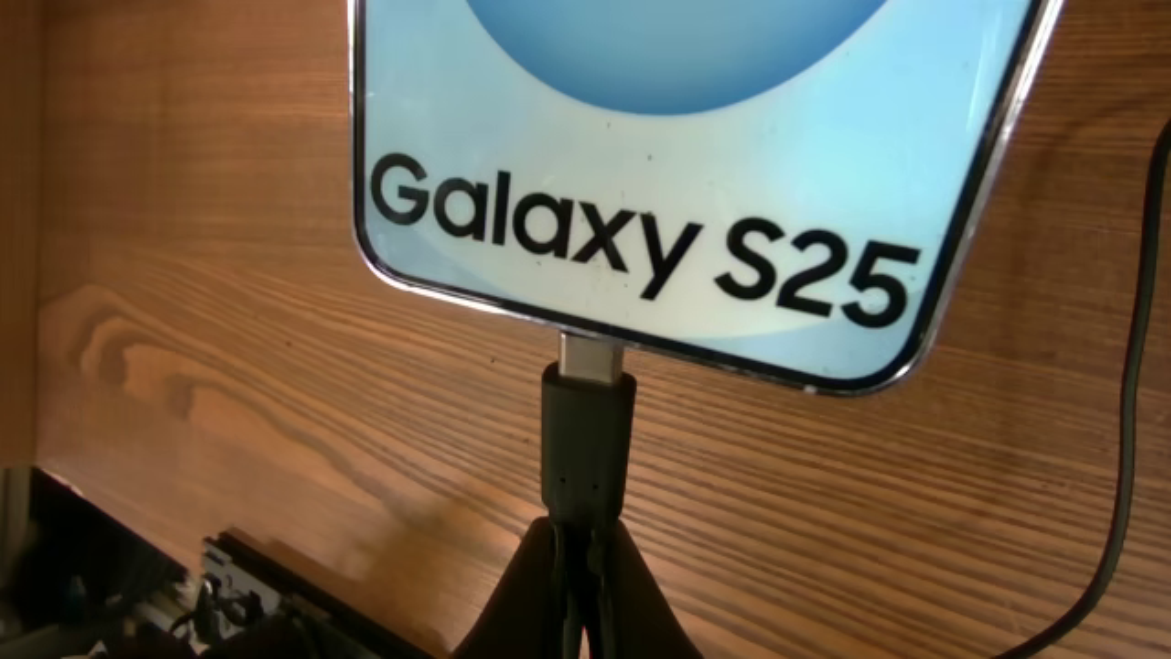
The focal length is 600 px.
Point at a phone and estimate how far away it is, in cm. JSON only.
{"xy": [677, 176], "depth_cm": 6.4}
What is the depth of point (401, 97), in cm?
7.2
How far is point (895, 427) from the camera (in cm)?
26.1
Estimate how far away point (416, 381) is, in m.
0.400
